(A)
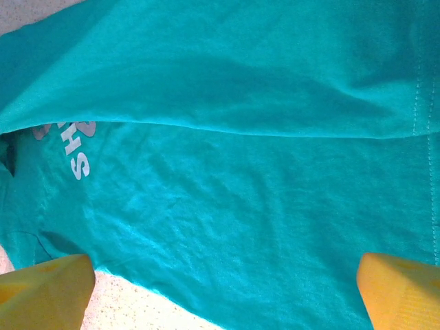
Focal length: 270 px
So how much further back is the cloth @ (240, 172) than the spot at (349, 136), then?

The cloth @ (240, 172) sits deeper in the scene than the spot at (349, 136), by 4.0 centimeters.

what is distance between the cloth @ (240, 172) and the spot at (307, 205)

Taking depth into account, the cloth @ (240, 172) and the spot at (307, 205) are 5.2 centimeters apart.

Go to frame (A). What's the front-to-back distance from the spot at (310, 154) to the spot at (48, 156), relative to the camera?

The difference in camera distance, the spot at (48, 156) minus the spot at (310, 154), is 16.5 centimeters.

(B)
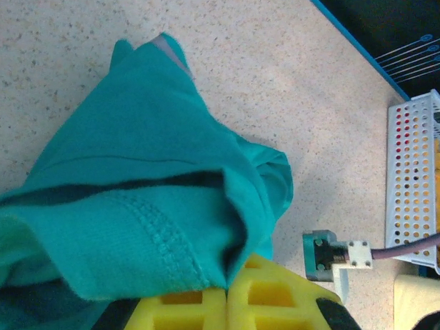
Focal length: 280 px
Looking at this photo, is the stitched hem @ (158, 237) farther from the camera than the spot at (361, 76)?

no

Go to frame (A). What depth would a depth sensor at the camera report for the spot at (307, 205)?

Along the camera's viewing axis, the spot at (307, 205) is 17.6 centimeters out.

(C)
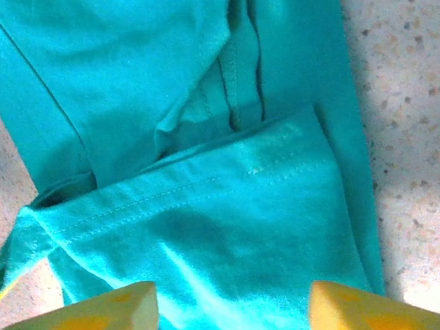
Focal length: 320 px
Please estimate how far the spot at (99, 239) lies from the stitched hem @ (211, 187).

The real-world distance between the spot at (99, 239) and the stitched hem @ (211, 187) is approximately 6.0 centimeters.

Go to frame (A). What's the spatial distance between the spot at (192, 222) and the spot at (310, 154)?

Measured point to point, the spot at (192, 222) and the spot at (310, 154) are 11.3 centimeters apart.

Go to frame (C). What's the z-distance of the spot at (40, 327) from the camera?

The depth at the spot at (40, 327) is 6.5 centimeters.

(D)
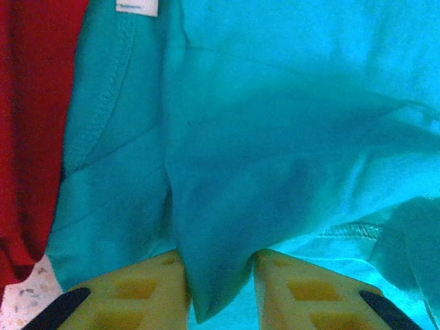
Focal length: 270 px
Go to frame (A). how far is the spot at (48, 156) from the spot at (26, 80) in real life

The spot at (26, 80) and the spot at (48, 156) sit about 9.1 centimeters from each other.

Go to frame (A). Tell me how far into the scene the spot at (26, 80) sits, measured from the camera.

By my estimate, the spot at (26, 80) is 31.1 centimeters from the camera.

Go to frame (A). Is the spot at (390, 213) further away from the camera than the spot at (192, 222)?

no

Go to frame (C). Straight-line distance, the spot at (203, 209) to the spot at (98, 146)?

From the spot at (203, 209) to the spot at (98, 146) it is 7.4 centimeters.

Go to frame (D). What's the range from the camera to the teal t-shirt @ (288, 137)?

The image puts the teal t-shirt @ (288, 137) at a depth of 10.6 centimeters.

